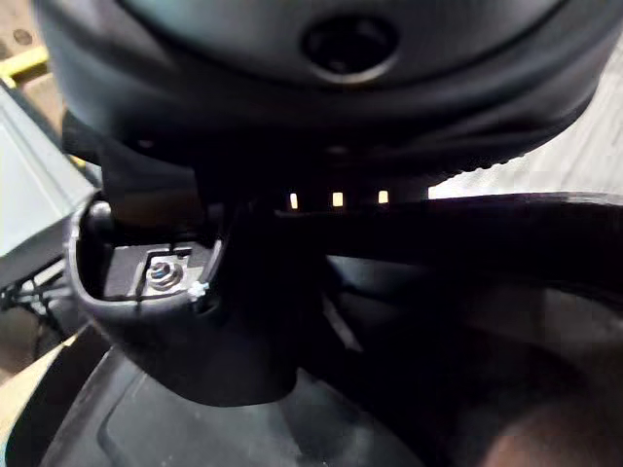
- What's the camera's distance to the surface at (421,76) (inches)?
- I'd say 2.0 inches.
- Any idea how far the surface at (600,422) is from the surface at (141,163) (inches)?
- I get 5.3 inches.
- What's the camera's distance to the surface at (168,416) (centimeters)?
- The camera is 14.0 centimeters from the surface at (168,416).
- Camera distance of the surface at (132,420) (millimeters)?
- Roughly 155 millimeters.
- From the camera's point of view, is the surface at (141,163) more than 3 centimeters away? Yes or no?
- Yes.
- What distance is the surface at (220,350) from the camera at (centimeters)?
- The depth is 6.1 centimeters.
